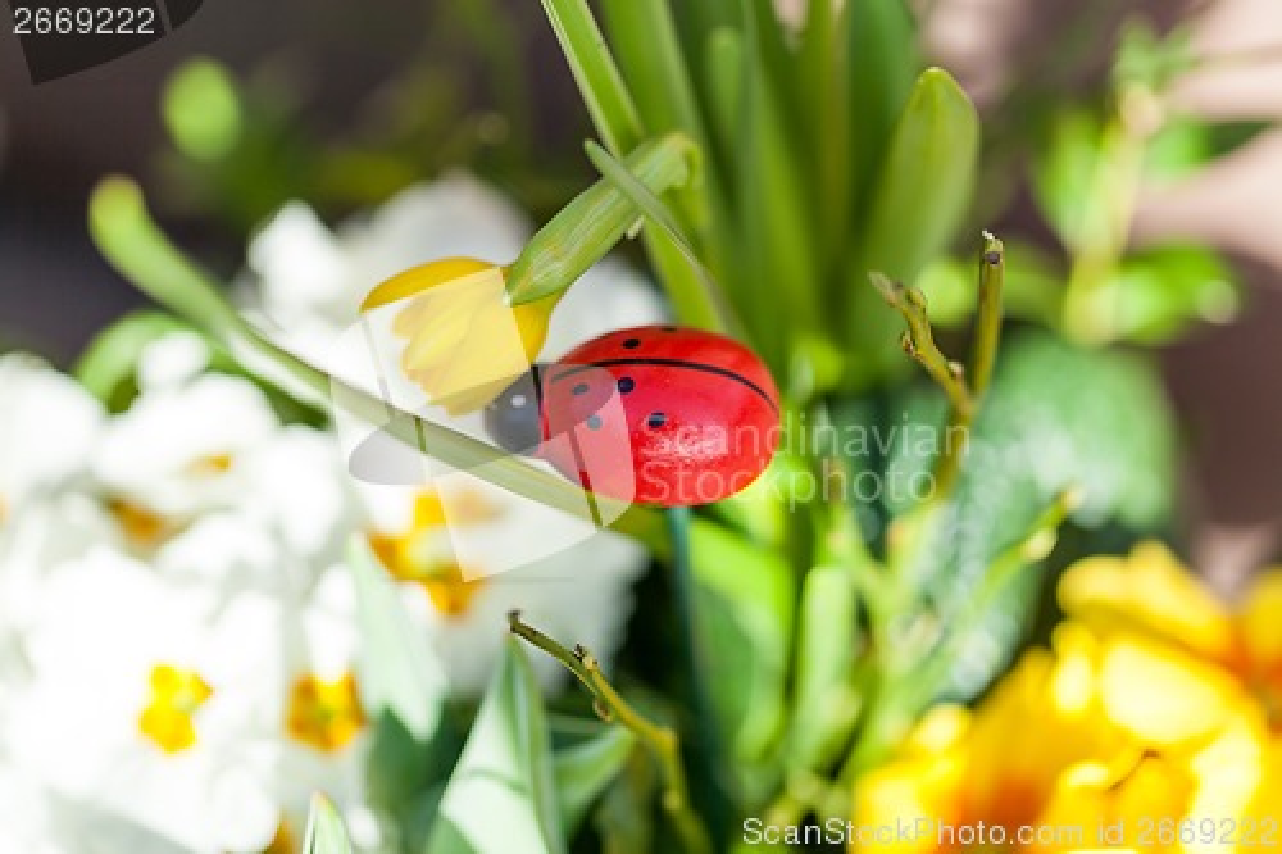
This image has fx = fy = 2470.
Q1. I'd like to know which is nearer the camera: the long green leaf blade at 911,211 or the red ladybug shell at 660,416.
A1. The red ladybug shell

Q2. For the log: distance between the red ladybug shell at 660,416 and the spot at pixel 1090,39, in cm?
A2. 18.5 cm

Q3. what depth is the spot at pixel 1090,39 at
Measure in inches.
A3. 18.1 in

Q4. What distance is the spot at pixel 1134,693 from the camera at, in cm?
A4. 38.3 cm

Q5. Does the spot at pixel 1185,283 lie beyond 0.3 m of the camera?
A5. Yes

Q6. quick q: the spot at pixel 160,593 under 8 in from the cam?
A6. No

